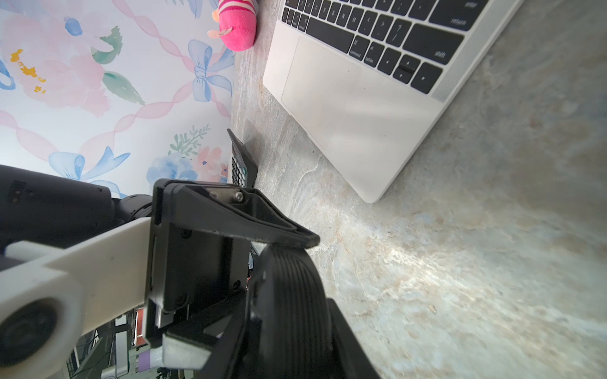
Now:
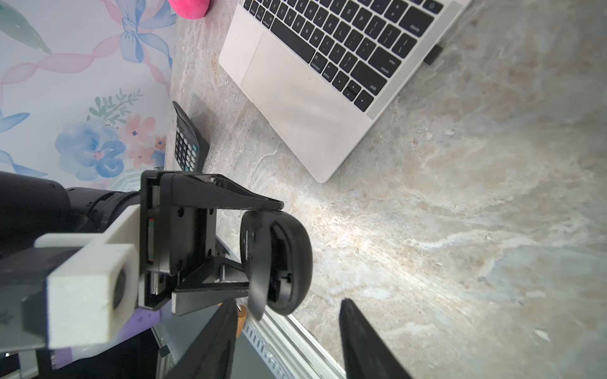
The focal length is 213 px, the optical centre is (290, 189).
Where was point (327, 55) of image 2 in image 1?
[369, 34]
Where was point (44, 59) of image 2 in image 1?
[140, 109]
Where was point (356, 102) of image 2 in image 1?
[414, 83]
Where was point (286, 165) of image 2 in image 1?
[328, 182]
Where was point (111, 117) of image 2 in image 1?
[186, 150]
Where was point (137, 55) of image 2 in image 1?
[206, 95]
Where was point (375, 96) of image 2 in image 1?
[444, 65]
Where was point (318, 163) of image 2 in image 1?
[365, 176]
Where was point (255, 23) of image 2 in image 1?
[292, 31]
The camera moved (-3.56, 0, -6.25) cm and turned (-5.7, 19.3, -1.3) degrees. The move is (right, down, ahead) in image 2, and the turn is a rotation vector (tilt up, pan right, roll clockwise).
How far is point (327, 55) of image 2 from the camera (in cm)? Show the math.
In image 1: (369, 34)
Lens distortion: small, but non-square pixels can throw off triangulation
Depth ≈ 25.9 cm
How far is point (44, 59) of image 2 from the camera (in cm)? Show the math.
In image 1: (140, 109)
Lens distortion: small, but non-square pixels can throw off triangulation
Depth ≈ 42.5 cm
